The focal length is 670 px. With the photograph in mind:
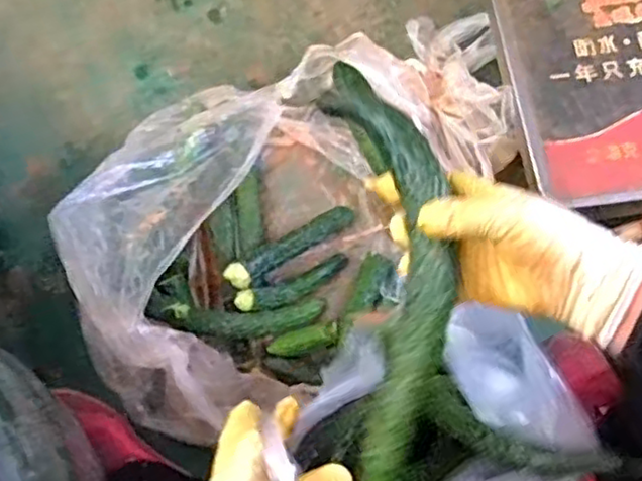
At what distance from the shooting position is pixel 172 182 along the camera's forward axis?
0.790 meters

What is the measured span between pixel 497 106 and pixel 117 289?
0.489 m

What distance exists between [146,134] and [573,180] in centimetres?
50.4

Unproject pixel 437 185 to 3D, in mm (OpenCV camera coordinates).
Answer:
(75, -35, 431)

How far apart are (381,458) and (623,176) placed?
51.5cm

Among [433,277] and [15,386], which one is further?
[15,386]

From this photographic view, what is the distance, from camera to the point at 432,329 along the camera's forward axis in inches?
16.60

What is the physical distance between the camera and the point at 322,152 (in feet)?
2.856

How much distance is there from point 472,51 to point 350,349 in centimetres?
47.4

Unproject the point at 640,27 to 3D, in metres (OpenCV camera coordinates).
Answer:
(0.397, -0.264, 0.822)

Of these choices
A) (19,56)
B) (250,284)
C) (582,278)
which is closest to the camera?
(582,278)

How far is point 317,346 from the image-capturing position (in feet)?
2.581

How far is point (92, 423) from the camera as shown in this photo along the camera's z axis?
72.7 centimetres

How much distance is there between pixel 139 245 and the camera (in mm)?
685

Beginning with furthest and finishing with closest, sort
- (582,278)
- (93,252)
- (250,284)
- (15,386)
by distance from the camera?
(250,284)
(93,252)
(15,386)
(582,278)

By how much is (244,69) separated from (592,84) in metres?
0.461

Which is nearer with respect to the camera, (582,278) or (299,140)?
(582,278)

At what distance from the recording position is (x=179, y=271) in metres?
0.827

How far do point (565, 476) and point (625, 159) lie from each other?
400mm

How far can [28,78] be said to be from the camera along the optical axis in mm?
979

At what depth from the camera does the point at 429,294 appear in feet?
1.374

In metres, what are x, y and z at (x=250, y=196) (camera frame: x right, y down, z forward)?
(-0.087, -0.055, 0.860)

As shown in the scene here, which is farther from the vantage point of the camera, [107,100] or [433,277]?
[107,100]
